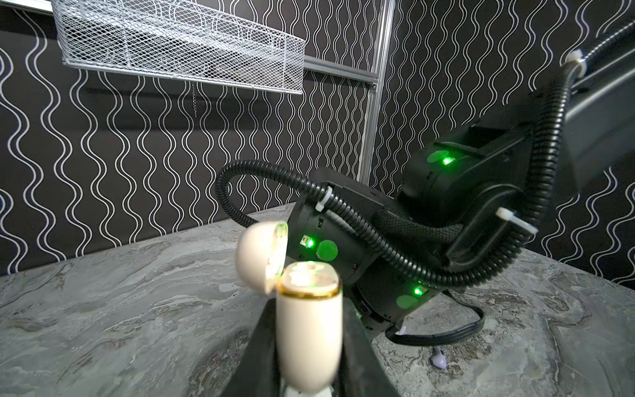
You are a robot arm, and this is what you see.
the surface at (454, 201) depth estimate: 138 millimetres
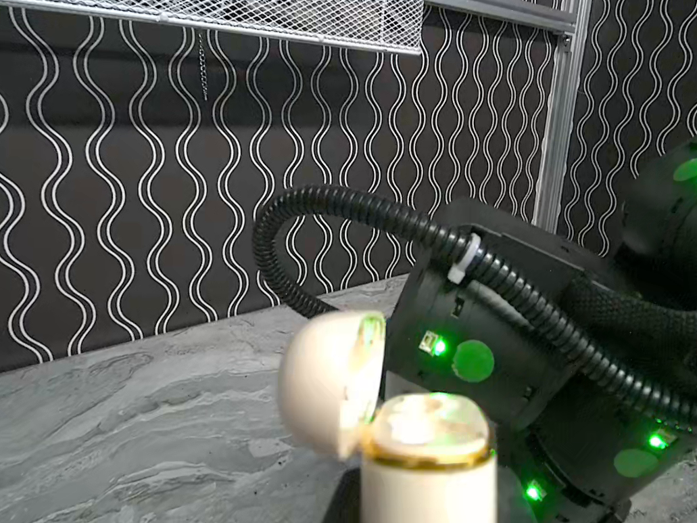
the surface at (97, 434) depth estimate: 422 millimetres
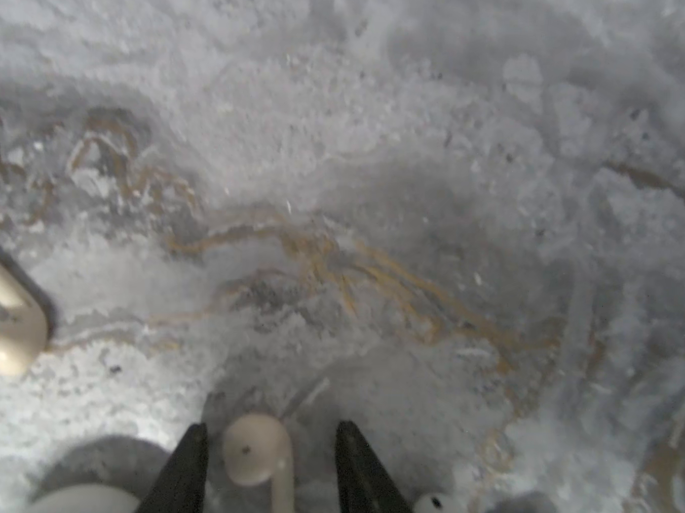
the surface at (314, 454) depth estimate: 100 millimetres
